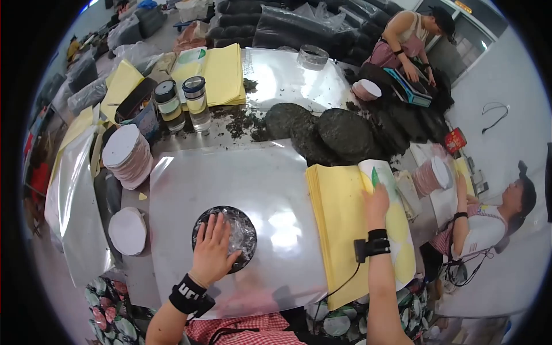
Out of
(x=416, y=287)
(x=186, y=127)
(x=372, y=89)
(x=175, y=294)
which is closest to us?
(x=175, y=294)

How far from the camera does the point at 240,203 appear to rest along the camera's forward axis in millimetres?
490

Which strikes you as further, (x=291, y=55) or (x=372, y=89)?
(x=291, y=55)

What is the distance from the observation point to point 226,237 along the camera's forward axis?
0.405 metres

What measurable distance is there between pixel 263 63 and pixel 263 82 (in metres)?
0.183

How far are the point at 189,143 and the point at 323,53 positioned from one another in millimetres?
951

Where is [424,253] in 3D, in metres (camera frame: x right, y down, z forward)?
(1.294, 0.684, 1.246)

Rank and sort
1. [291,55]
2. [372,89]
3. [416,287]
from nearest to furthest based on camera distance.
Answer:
[372,89], [291,55], [416,287]

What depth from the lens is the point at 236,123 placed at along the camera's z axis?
58.3 cm

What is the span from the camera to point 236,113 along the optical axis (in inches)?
23.72

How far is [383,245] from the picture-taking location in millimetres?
422

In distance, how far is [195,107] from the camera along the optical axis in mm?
402

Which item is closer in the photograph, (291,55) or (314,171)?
(314,171)

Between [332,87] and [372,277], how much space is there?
83.5 centimetres

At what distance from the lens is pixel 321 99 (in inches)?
28.63

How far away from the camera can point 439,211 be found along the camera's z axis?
27.72 inches

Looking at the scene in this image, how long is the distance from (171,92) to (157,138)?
0.703 ft

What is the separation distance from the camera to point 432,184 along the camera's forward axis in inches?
23.27

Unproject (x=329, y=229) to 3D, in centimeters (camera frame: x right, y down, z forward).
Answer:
(11.1, 13.6, 49.6)

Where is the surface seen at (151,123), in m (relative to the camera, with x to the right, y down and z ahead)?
(-0.494, -0.208, 0.446)

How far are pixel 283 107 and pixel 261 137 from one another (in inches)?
6.45

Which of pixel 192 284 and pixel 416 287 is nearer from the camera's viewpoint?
pixel 192 284

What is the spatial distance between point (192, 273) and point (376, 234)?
487 millimetres
